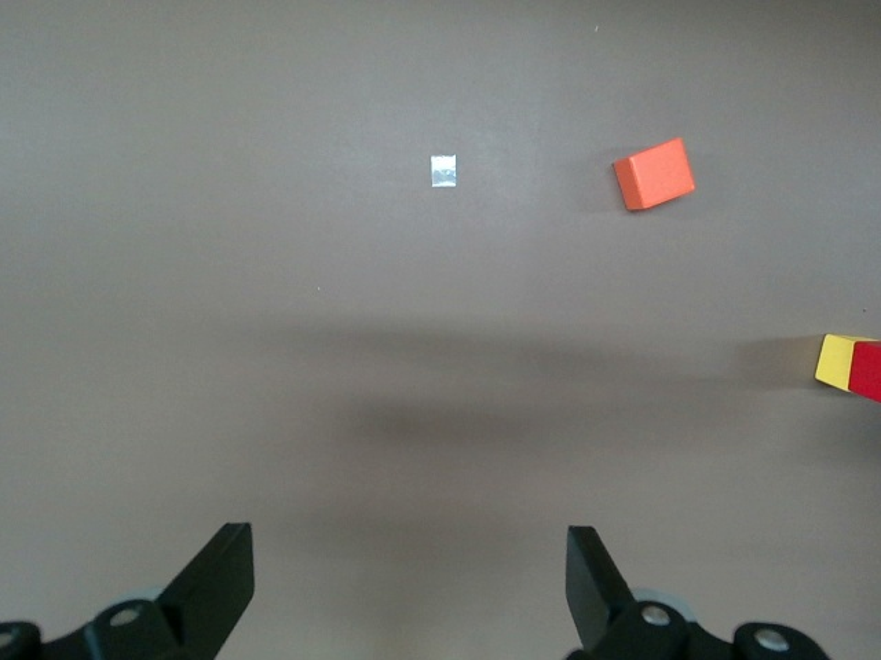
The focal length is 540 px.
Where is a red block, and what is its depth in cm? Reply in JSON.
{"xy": [655, 178], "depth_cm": 48.0}
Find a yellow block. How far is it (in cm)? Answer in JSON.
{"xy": [836, 354], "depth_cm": 53.4}
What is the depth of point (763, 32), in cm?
49.8
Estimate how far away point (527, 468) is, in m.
0.586
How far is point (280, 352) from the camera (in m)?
0.565
